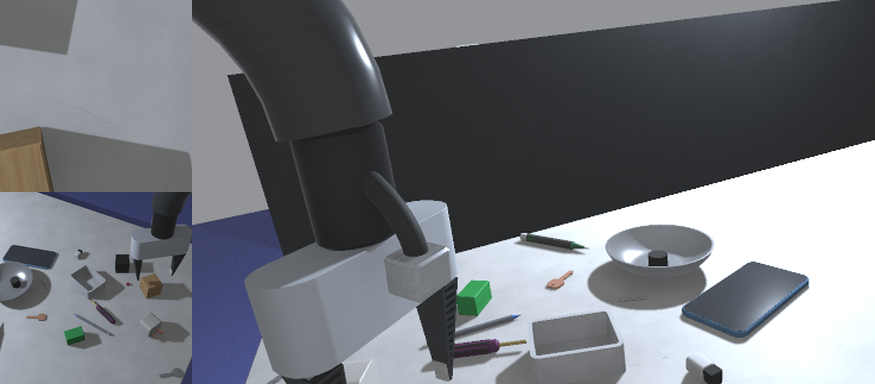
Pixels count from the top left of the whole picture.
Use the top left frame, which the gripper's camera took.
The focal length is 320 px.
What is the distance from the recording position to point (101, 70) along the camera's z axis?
18.4 centimetres

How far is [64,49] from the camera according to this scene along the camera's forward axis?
7.04 inches

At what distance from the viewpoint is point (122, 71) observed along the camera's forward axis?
0.186 metres

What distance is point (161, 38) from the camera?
18.9 cm

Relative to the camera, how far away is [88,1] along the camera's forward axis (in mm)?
180

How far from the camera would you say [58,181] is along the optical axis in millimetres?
184
